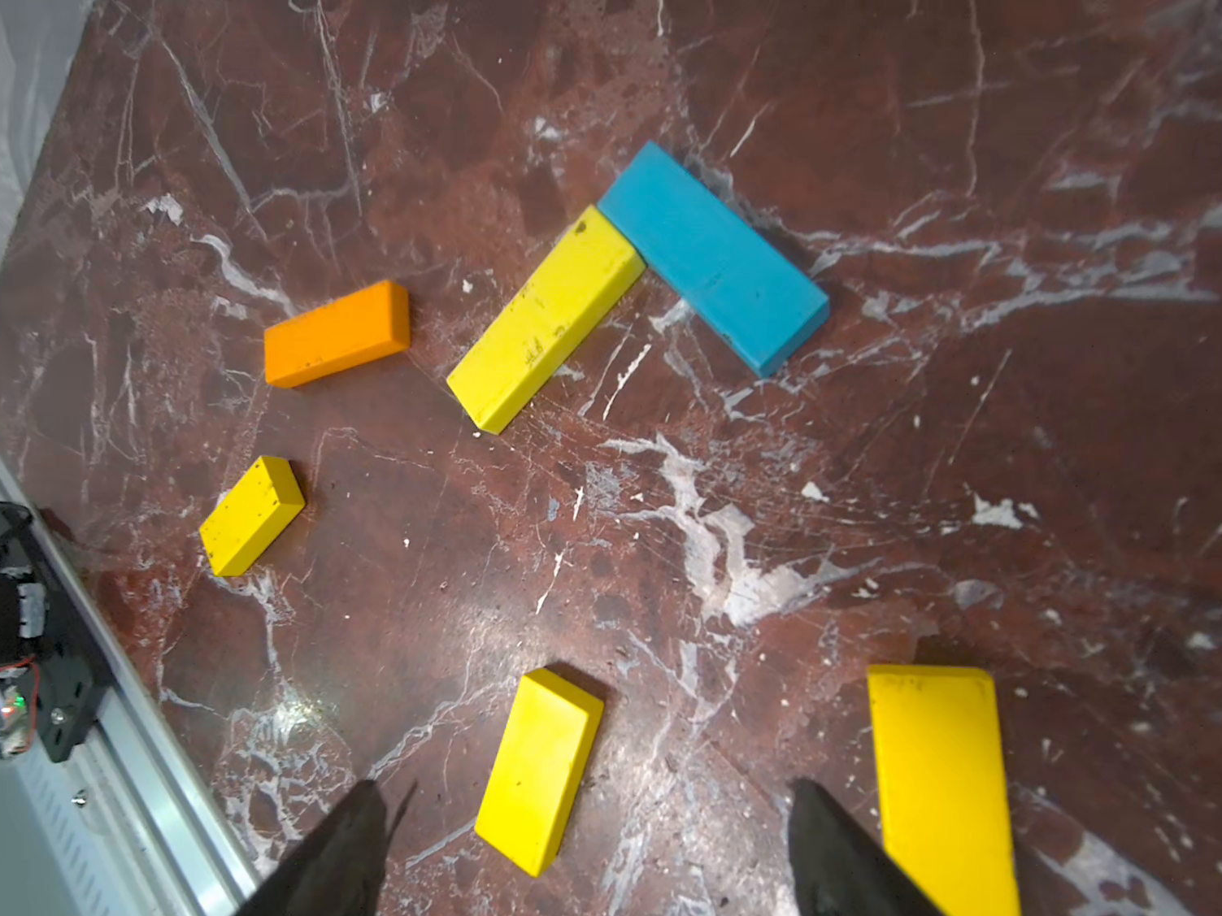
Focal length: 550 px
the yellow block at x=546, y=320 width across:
3.2 cm
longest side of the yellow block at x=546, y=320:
8.9 cm
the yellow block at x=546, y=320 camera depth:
21.6 cm
